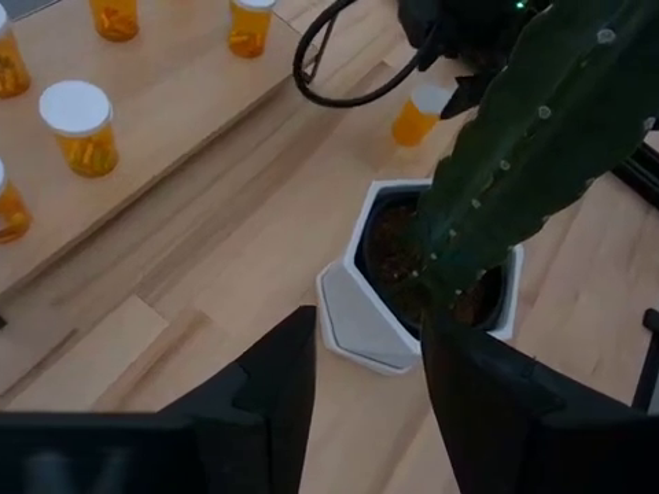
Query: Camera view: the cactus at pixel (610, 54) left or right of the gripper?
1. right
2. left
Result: 1.
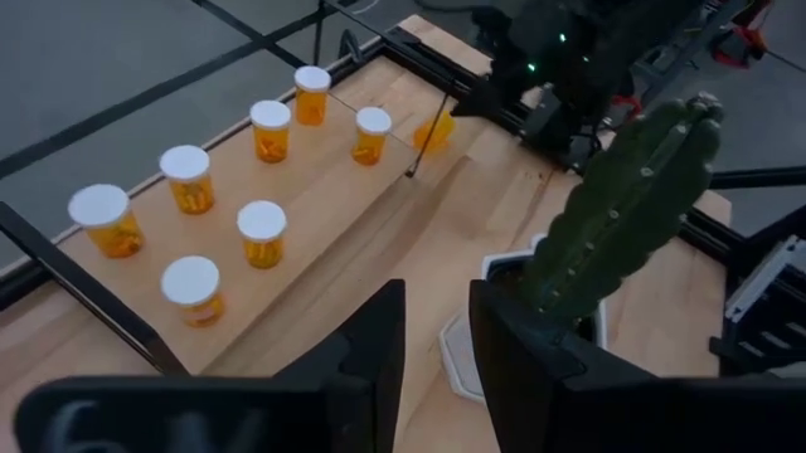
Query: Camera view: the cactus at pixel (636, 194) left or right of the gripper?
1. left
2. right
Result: 2.
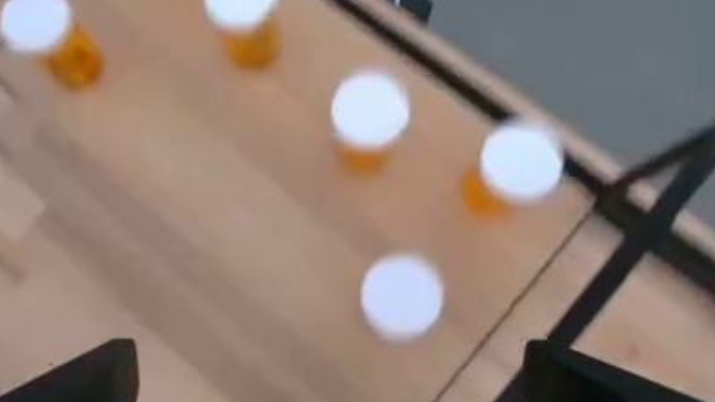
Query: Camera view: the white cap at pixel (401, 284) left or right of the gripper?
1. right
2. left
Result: 1.
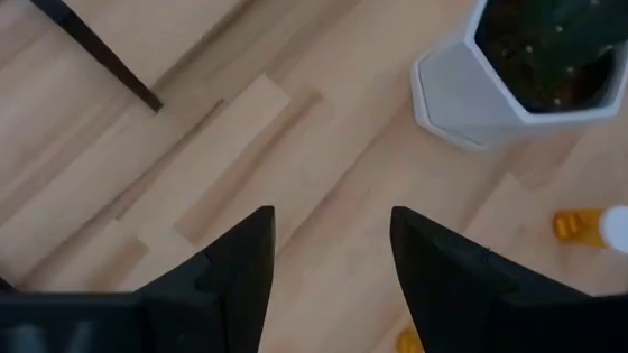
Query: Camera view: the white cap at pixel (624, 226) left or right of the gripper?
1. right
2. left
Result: 1.
